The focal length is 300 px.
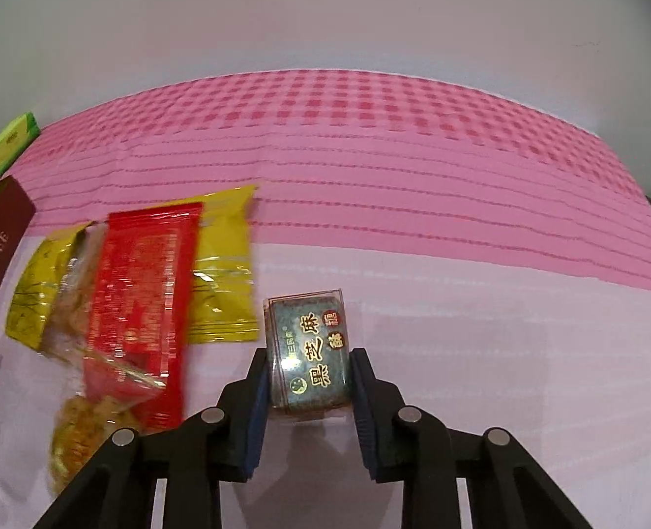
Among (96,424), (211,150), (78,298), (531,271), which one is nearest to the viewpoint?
(96,424)

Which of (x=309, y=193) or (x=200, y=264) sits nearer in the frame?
(x=200, y=264)

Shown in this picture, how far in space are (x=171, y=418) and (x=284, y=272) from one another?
3.56 inches

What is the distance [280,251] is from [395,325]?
0.237ft

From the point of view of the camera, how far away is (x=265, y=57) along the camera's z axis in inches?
12.99

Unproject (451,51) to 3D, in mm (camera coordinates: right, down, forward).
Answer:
(165, -276, 295)

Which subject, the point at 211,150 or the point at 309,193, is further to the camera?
the point at 211,150

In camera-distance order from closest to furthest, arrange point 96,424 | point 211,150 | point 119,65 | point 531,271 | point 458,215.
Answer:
point 96,424
point 531,271
point 458,215
point 211,150
point 119,65

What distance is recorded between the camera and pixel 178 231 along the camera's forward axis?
0.134 metres

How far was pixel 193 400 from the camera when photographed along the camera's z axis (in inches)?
4.51

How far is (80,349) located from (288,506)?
0.420ft

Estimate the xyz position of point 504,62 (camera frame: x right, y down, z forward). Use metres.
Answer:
(0.244, -0.275, 0.286)

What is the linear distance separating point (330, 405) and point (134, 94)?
1.684ft

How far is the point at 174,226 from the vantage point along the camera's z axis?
13.5 cm

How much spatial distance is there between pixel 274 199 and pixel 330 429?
5.39 inches

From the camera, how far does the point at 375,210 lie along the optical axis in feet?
0.596

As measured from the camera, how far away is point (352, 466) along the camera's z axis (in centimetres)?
10.1

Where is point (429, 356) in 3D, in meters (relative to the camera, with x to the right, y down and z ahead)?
(0.048, 0.041, 0.128)

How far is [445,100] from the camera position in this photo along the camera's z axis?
28.8 centimetres

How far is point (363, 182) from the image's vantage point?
0.197m

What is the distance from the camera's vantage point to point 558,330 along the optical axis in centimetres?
13.3

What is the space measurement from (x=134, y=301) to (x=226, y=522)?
0.106 meters

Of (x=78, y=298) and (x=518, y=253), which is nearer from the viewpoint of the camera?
(x=78, y=298)
